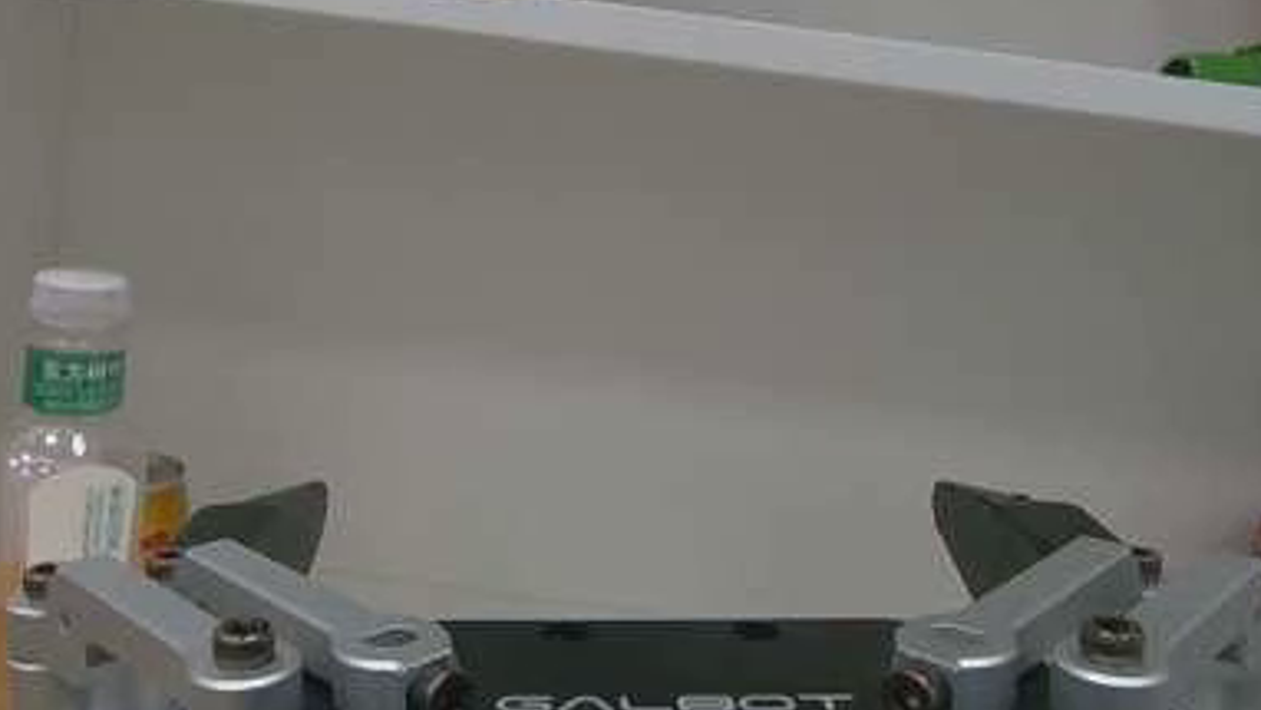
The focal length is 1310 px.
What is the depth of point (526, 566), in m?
0.79
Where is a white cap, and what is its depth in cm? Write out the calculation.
Position in the image: (74, 298)
Endpoints: (31, 300), (130, 300)
Size in pixels = 130 - 31 = 99 px
Real size ~ 4.0 cm
Depth = focal length * real size / size in pixels = 1310 * 4.0 / 99 = 52.9 cm
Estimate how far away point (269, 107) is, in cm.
76.1
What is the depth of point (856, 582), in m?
0.78
